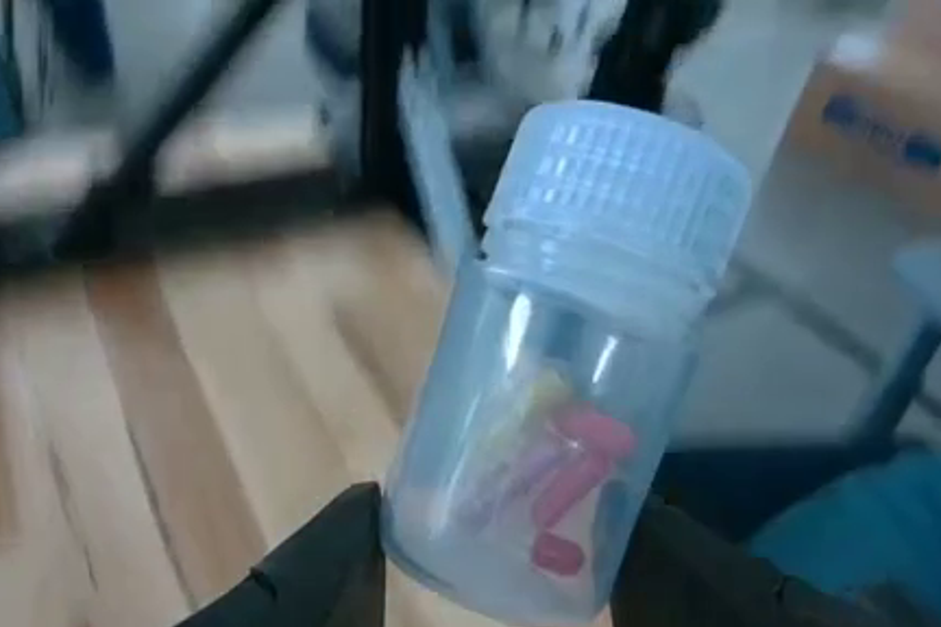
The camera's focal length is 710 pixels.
Operator: Turn the image a quarter turn anticlockwise: which of the white cap at (619, 181) or the bottle at (536, 434) is then nearer the left-hand edge?
Robot: The white cap.
Operator: To slide the white cap at (619, 181) to the nearest side edge of the photo, which way should it move, left or right?
Robot: Right.
